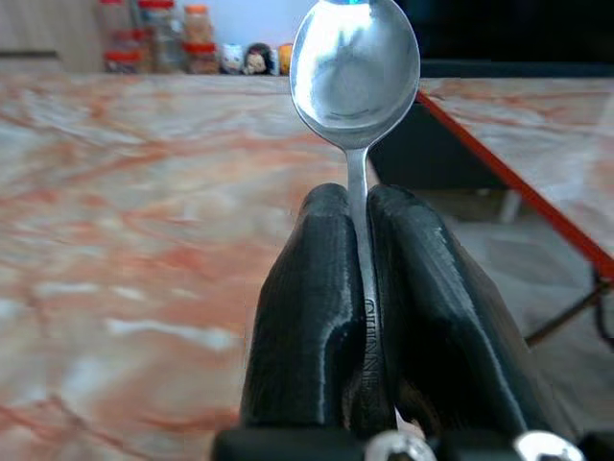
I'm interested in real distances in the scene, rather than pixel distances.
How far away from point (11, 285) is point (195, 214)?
4.99 inches

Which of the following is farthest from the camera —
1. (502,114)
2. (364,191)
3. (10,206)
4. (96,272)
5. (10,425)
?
(502,114)

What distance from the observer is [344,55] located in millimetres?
123

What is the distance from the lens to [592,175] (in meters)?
0.365

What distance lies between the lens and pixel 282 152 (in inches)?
16.63

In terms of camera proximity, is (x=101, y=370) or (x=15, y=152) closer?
(x=101, y=370)

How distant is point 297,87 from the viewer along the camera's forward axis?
0.125m

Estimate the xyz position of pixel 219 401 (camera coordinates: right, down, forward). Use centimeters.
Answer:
(-3.8, 7.8, 16.8)

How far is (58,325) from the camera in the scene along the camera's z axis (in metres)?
0.205

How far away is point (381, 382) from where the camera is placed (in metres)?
0.068

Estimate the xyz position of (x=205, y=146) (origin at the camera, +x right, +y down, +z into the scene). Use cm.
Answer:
(-11.4, -8.9, 43.4)

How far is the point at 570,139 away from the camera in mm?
458

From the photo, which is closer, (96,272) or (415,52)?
(415,52)

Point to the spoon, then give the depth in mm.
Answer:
(355,66), 122 mm

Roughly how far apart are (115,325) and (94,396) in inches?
1.73

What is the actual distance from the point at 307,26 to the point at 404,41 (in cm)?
3.2

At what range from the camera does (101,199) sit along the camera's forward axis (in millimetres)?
328

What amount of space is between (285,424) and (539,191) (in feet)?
1.230
